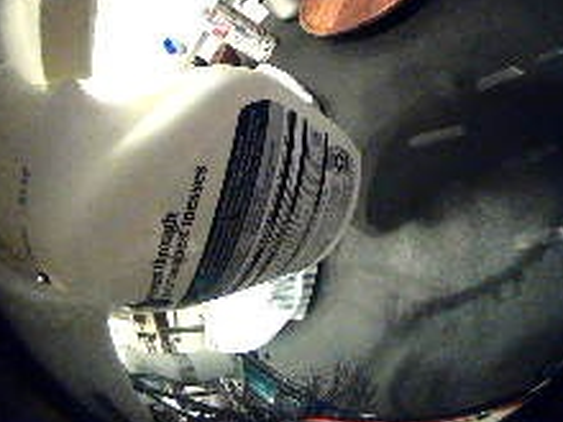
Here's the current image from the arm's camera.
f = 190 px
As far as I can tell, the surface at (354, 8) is 13.7 cm from the camera.
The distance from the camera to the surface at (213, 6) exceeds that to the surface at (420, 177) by 8.4 cm.
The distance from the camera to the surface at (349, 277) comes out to 20.1 cm.
